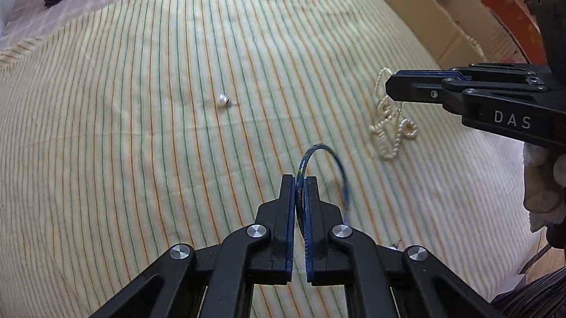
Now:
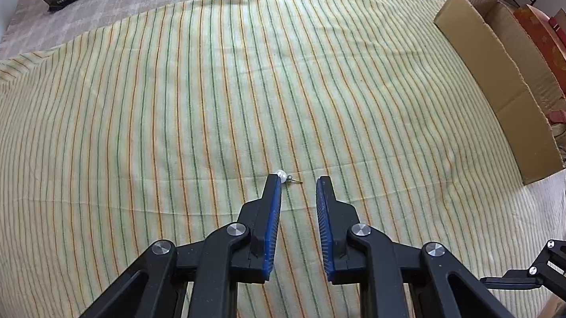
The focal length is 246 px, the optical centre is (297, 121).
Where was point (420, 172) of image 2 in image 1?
[347, 100]
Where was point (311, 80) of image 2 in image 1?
[252, 35]
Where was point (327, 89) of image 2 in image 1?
[264, 40]
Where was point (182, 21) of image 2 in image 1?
[156, 2]
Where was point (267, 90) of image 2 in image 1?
[217, 43]
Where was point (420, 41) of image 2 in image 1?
[357, 4]
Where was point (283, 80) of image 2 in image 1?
[230, 36]
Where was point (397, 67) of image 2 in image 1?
[331, 23]
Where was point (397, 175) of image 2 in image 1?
[324, 101]
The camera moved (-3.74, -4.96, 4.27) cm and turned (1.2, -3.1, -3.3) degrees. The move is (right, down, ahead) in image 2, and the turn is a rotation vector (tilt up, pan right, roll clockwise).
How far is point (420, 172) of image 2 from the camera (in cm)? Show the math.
Match in image 1: (347, 100)
Lens distortion: too large to triangulate
Estimated depth ≈ 16.8 cm
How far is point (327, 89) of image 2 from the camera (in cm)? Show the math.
Match in image 1: (264, 40)
Lens distortion: small
With the camera's turn undone = (264, 40) rotated by (-1.2, 3.1, 3.3) degrees = (282, 45)
Shift in x = 282 − 327 = -45 px
Pixels from centre = 282 − 297 = -15 px
Depth = (focal length × move right − pixels from centre × move ahead) / shift = (246 × (-3.74) − (-15) × 4.27) / (-45) = (-920.04 − (-64.05)) / (-45) = -855.99 / (-45) = 19.0 cm
